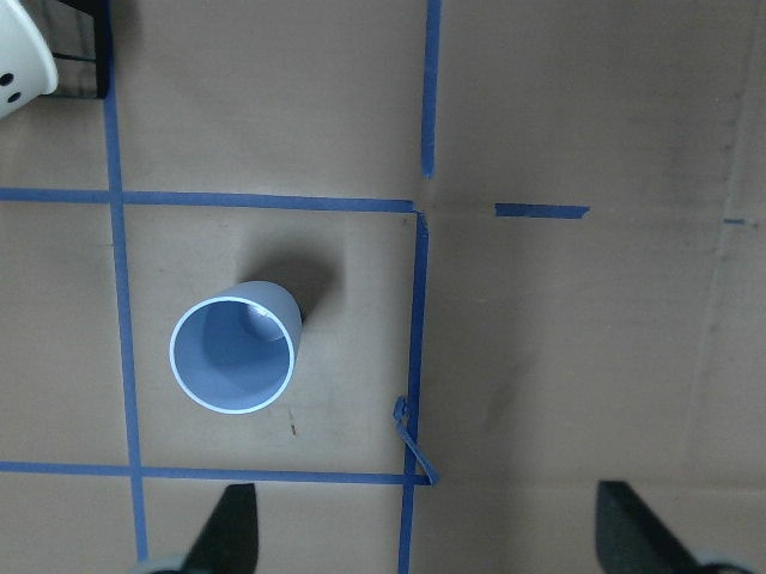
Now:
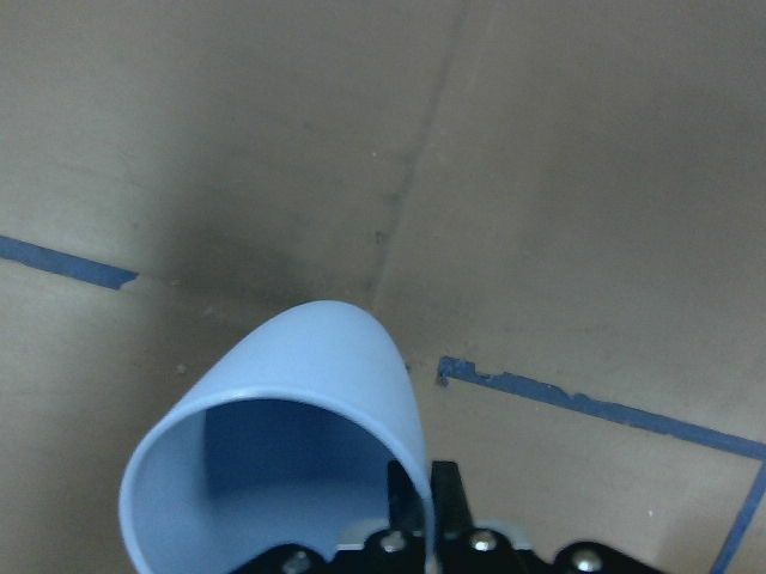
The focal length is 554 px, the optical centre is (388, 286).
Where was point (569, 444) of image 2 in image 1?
out of view
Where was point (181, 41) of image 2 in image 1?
[598, 68]
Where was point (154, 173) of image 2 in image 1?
[592, 147]
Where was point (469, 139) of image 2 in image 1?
out of view
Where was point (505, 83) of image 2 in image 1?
out of view
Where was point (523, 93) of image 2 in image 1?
out of view
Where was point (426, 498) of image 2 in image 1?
on the gripper
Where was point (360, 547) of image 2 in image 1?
on the gripper
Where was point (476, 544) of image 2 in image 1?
on the gripper
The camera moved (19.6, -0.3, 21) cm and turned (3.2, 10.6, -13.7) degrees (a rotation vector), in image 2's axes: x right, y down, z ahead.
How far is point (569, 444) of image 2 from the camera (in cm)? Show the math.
In image 1: out of view, so can't triangulate
Estimated depth ≈ 29.4 cm
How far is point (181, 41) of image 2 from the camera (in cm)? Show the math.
In image 1: (598, 68)
Lens distortion: small
With the camera's turn undone = (598, 68) rotated by (-3.2, -10.6, 13.7) degrees = (524, 154)
Shift in x = 524 − 181 = 343 px
Pixels from centre = 524 − 388 = 136 px
Depth = (focal length × move right − pixels from centre × move ahead) ÷ shift = (554 × 19.6 − 136 × 21) ÷ 343 = (10858.4 − 2856) ÷ 343 = 8002.4 ÷ 343 = 23.3 cm
